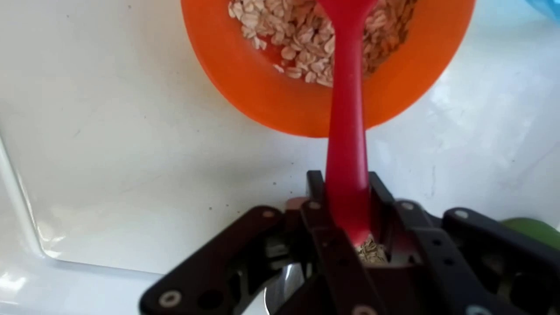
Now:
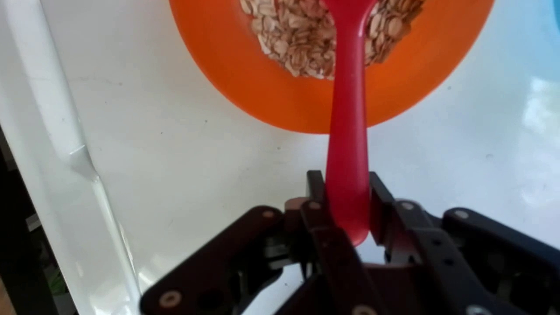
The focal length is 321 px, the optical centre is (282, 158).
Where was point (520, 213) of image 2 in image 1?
[438, 138]
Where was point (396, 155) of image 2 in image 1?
hidden
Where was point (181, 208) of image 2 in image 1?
[93, 115]
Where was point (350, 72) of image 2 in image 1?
moved
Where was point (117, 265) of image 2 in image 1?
[1, 187]
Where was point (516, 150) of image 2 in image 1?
[446, 75]
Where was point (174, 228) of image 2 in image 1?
[82, 141]
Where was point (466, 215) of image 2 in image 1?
on the gripper
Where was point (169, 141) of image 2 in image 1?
[80, 28]
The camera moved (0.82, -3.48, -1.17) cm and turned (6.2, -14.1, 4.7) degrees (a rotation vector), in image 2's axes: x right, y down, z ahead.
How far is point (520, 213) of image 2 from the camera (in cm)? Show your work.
In image 1: (438, 138)
Lens distortion: small
Corrected for the turn = (438, 138) rotated by (-6.2, 14.1, -4.7) degrees = (549, 154)
Shift in y = 154 - 213 = -59 px
Pixels from centre = 154 - 158 = -4 px
Depth = (focal length * move down - pixels from centre * move ahead) / shift = (321 * (-3.48) - (-4) * (-1.17)) / (-59) = (-1117.08 - 4.68) / (-59) = -1121.76 / (-59) = 19.0 cm
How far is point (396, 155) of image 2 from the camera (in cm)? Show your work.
In image 1: hidden, so can't triangulate
Depth ≈ 19.3 cm
